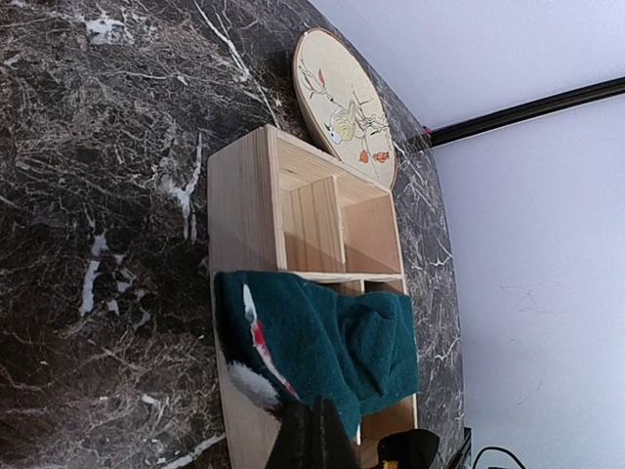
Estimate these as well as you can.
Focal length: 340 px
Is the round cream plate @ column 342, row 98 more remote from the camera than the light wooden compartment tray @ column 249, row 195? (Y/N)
Y
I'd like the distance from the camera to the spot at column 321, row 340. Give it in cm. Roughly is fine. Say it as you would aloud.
Fourteen centimetres
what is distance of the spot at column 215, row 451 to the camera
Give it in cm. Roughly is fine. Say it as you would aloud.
Sixteen centimetres
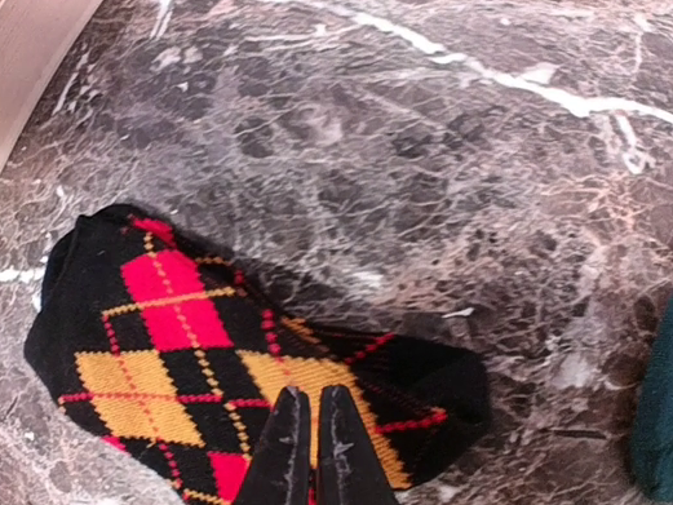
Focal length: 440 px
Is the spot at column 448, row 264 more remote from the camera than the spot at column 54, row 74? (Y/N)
N
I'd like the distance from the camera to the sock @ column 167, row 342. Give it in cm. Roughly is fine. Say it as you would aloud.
Fourteen centimetres
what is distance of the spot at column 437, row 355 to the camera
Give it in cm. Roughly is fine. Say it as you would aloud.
Twelve centimetres
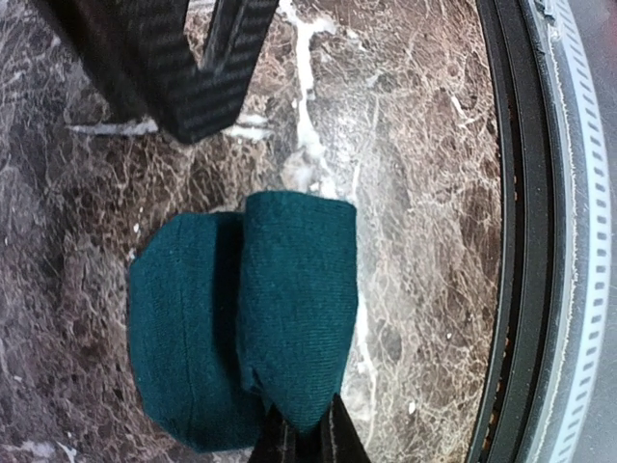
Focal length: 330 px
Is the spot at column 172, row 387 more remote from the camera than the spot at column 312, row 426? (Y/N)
Y
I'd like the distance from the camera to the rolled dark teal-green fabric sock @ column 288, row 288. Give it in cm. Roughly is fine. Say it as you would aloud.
Eight centimetres
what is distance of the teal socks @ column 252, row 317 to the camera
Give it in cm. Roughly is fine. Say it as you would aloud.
Eight centimetres
